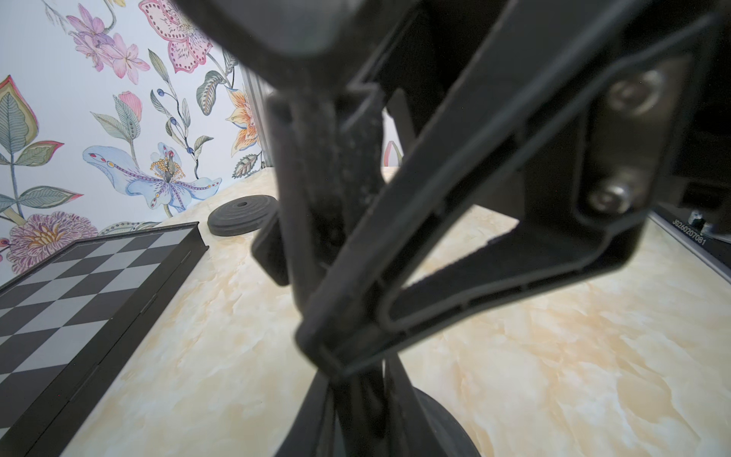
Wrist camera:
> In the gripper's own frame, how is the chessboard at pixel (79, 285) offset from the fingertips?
left by 26.8 centimetres, down by 7.2 centimetres and forward by 12.9 centimetres
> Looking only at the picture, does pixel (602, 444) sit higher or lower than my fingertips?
lower
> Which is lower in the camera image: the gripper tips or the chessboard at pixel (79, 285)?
the gripper tips
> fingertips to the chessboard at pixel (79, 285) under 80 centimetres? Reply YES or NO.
YES
